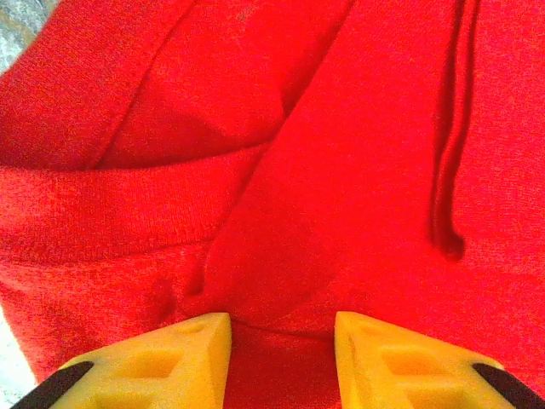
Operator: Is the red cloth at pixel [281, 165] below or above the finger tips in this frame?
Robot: Above
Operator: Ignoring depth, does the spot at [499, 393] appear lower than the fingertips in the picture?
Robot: Yes
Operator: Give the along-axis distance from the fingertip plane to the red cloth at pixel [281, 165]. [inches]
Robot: Approx. 0.6 inches
